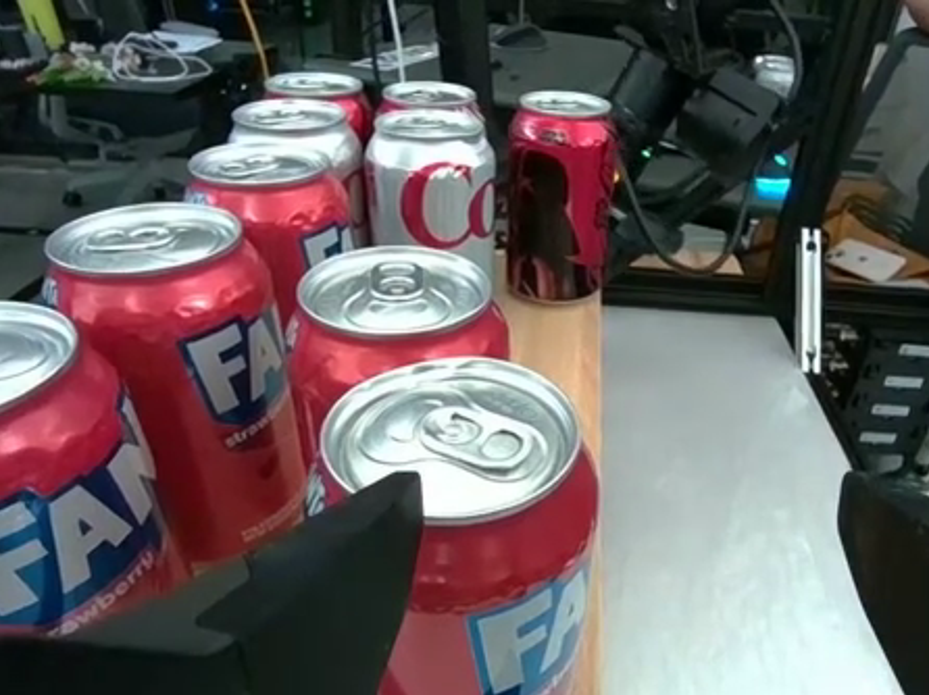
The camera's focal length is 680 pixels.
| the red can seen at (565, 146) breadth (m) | 0.061 |
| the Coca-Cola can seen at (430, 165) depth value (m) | 0.320 |
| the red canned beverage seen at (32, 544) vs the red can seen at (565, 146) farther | red can |
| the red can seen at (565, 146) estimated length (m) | 0.124 |
